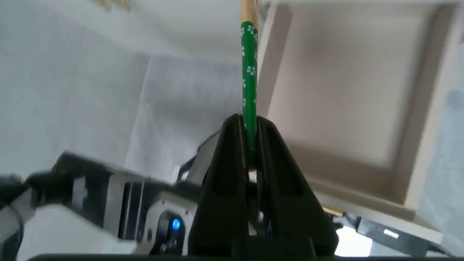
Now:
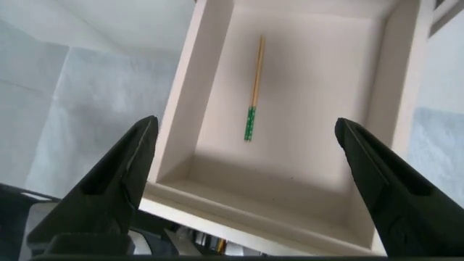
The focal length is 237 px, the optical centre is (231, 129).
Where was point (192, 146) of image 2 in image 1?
hidden
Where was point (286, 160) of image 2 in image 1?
[338, 142]
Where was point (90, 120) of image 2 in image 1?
[170, 113]
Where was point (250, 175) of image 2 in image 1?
[308, 154]
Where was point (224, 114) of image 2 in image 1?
[285, 106]
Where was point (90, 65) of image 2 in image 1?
[167, 68]
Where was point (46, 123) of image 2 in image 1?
[136, 117]
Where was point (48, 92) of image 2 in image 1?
[137, 92]
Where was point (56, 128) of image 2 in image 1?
[143, 120]
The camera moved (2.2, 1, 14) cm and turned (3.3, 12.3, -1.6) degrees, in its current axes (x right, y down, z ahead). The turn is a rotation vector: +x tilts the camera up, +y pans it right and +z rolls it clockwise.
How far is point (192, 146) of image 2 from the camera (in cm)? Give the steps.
In image 1: hidden, so can't triangulate
Depth by eye ≈ 47.3 cm
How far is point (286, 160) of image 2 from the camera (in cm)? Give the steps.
In image 1: (338, 142)
Lens distortion: small
With the camera's turn undone = (338, 142) rotated by (-3.3, -12.3, 1.6) degrees = (281, 157)
Disparity in x = 281 - 286 = -5 px, too small to triangulate
Depth by eye ≈ 45.1 cm
